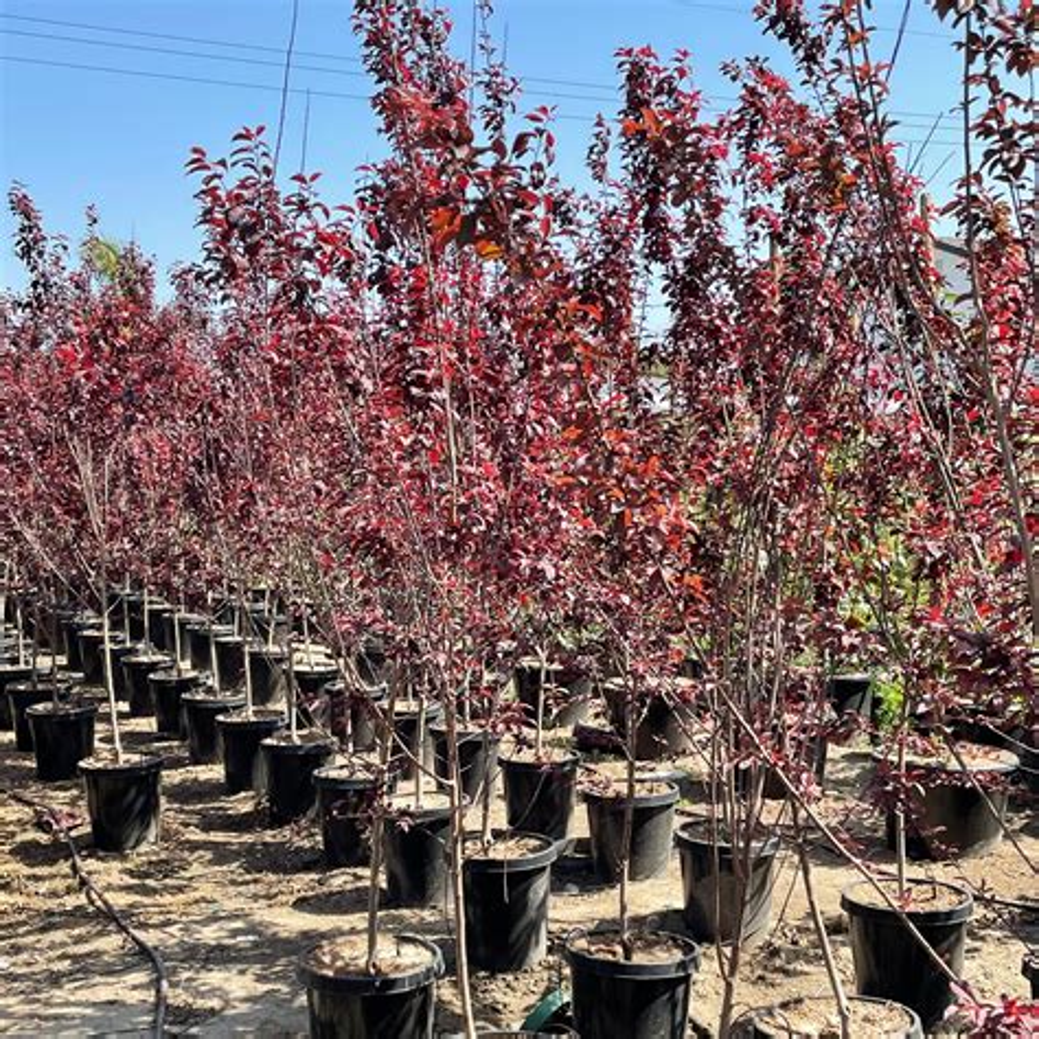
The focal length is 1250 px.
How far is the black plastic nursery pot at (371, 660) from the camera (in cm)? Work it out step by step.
Edge pixels: (371, 641), (371, 685)
True span ≈ 37.3 cm
Span in the image = 685 - 641 = 44 px
Depth = focal length · true span / span in the image = 1250 · 37.3 / 44 = 1059.7 cm
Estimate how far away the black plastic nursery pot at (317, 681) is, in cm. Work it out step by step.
Edge pixels: (292, 674), (339, 674)
True span ≈ 36.9 cm
Span in the image = 339 - 292 = 47 px
Depth = focal length · true span / span in the image = 1250 · 36.9 / 47 = 981.4 cm
